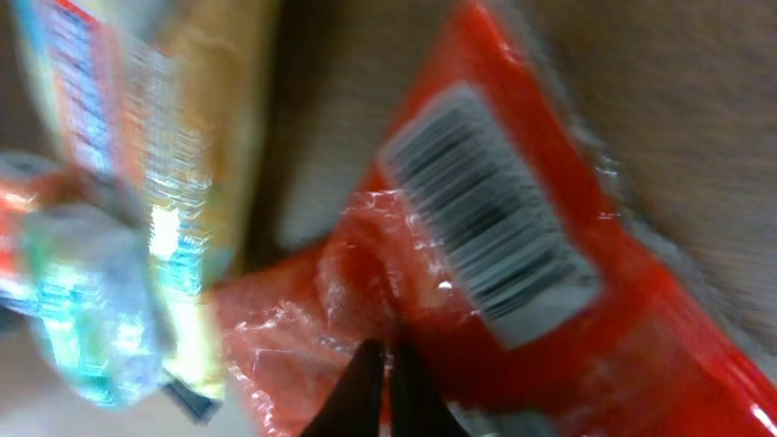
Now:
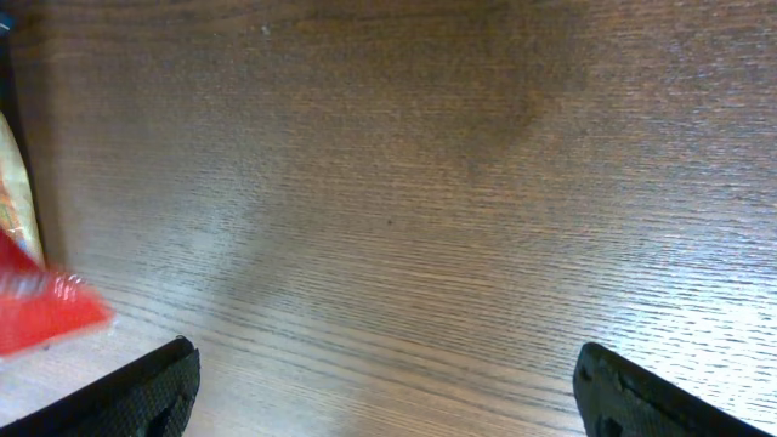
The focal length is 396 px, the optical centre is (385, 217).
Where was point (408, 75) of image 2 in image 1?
out of view
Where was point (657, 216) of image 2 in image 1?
out of view
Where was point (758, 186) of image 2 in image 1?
out of view
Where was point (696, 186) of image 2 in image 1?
out of view
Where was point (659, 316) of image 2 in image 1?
out of view
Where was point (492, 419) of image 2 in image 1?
out of view
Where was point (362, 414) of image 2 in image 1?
out of view
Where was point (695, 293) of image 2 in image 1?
out of view
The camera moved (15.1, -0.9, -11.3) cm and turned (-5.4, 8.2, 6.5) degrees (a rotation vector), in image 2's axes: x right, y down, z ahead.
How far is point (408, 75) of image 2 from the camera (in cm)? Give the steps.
Same point in image 1: out of view, so can't triangulate
Depth ≈ 13.8 cm
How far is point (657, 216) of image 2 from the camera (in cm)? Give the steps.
Same point in image 1: out of view, so can't triangulate
Depth ≈ 12.6 cm
